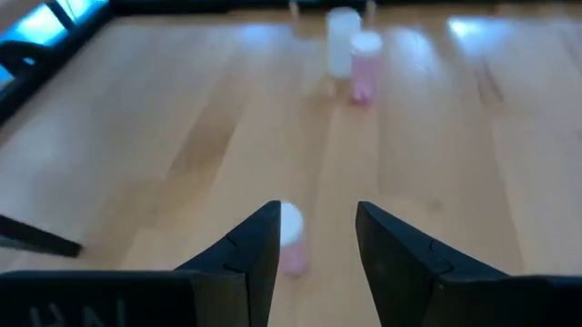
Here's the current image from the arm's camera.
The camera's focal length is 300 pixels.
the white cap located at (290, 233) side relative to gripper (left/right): left
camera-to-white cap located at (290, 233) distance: 15.8cm
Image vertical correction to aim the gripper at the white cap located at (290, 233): down
